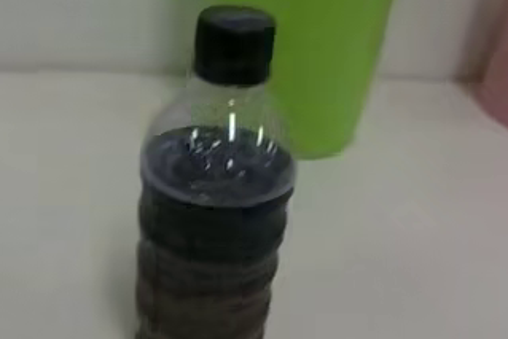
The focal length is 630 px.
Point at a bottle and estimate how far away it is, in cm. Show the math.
Location: (214, 207)
Edges: (140, 196), (288, 202)
Span in pixels = sqrt((288 - 140)^2 + (202 - 196)^2) = 148 px
Actual span ≈ 6.3 cm
Depth = focal length * actual span / span in pixels = 630 * 6.3 / 148 = 26.8 cm
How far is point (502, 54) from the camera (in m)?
0.602
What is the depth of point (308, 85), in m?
0.474
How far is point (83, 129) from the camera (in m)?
0.530
